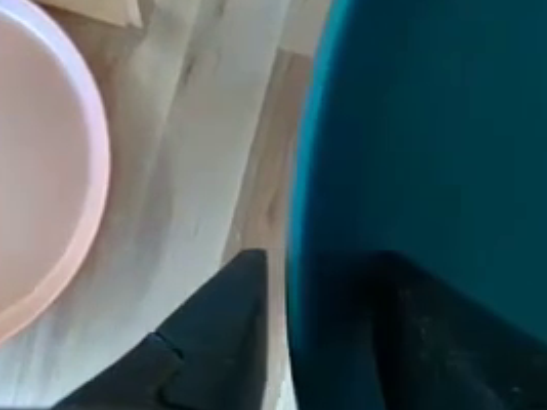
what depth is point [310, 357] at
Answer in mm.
93 millimeters.

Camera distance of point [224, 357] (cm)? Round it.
Its depth is about 7 centimeters.

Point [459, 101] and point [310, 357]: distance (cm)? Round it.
About 5 centimeters apart.

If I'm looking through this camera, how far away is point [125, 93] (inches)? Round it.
The depth is 13 inches.

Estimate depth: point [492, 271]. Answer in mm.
Estimated at 116 millimeters.

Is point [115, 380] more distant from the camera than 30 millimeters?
yes

